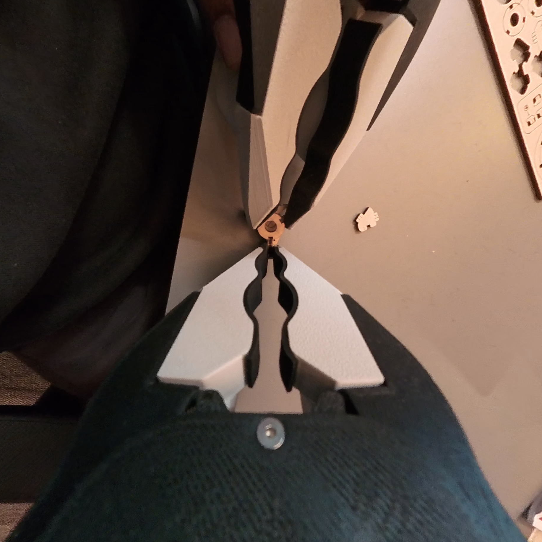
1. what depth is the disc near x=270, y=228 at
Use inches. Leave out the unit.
6.1
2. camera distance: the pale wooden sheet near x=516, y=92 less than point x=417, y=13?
No
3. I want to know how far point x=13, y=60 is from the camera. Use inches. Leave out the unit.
3.4
